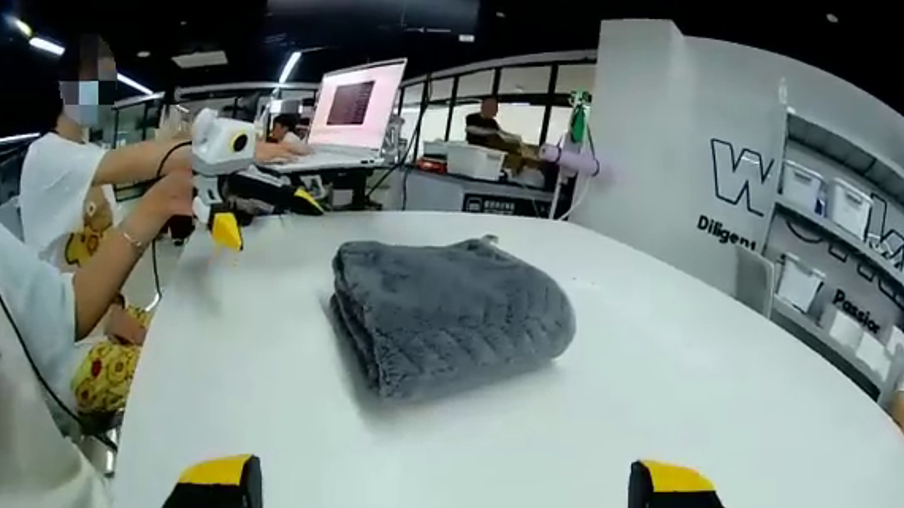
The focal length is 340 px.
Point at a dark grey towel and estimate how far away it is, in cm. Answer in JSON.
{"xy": [440, 319], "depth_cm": 22.1}
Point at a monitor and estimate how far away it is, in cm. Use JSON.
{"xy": [356, 102], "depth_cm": 68.2}
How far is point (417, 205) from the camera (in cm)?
270.6
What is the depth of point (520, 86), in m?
3.611
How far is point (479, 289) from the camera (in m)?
0.254
